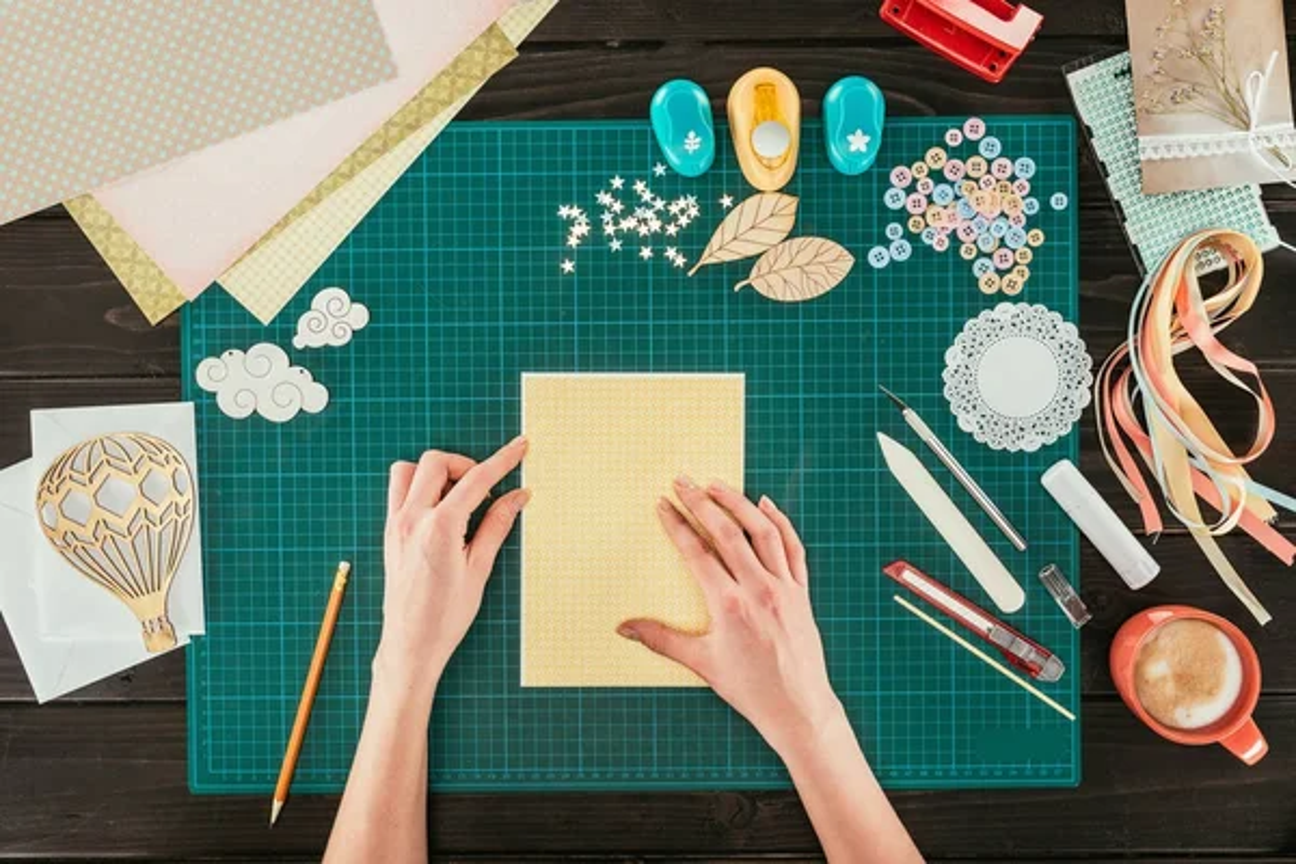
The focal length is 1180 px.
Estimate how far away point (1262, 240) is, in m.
0.776
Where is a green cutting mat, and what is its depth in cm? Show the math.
Position in the image: (618, 318)
Endpoints: (204, 500), (1072, 435)
Apparent size = sqrt((1072 - 204)**2 + (500 - 435)**2) = 870 px
True size ~ 58.3 cm
Distance from the camera = focal length * true size / apparent size = 1180 * 58.3 / 870 = 79.1 cm
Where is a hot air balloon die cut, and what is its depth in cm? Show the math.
Position in the image: (117, 523)
Endpoints: (109, 407), (141, 657)
Apparent size = sqrt((141 - 109)**2 + (657 - 407)**2) = 252 px
True size ~ 16.8 cm
Distance from the camera = focal length * true size / apparent size = 1180 * 16.8 / 252 = 78.7 cm
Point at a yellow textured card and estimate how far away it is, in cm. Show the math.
Position in the image: (614, 517)
Endpoints: (577, 685), (644, 374)
Apparent size = sqrt((644 - 577)**2 + (685 - 374)**2) = 318 px
True size ~ 21.2 cm
Distance from the camera = focal length * true size / apparent size = 1180 * 21.2 / 318 = 78.7 cm
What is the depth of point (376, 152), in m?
0.784
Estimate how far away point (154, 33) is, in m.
0.770
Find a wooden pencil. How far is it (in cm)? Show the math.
Position in the image: (309, 690)
Endpoints: (271, 826), (346, 562)
Apparent size = sqrt((346 - 271)**2 + (826 - 562)**2) = 274 px
True size ~ 18.3 cm
Distance from the camera = focal length * true size / apparent size = 1180 * 18.3 / 274 = 78.8 cm
